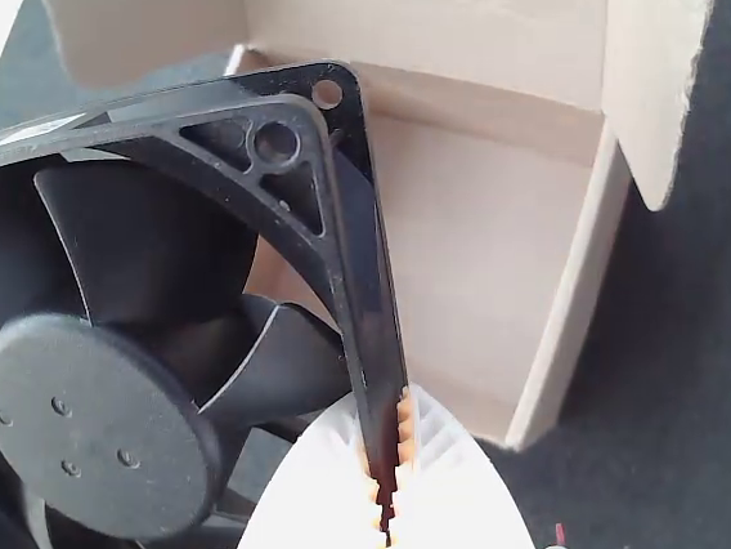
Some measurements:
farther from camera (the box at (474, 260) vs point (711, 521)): box at (474, 260)
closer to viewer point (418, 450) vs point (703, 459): point (418, 450)
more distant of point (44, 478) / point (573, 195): point (573, 195)
